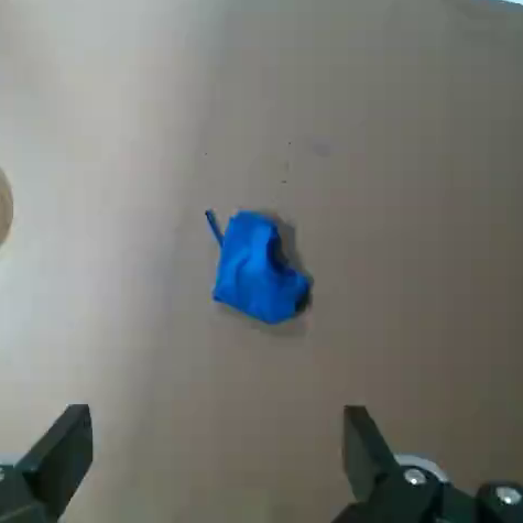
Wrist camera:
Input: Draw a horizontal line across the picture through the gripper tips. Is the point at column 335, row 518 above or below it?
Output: Below.
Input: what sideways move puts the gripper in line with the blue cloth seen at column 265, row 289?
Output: Right 3.7 centimetres.
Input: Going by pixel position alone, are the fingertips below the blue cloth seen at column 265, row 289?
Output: Yes.
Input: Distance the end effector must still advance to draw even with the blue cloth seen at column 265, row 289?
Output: About 43.2 centimetres.
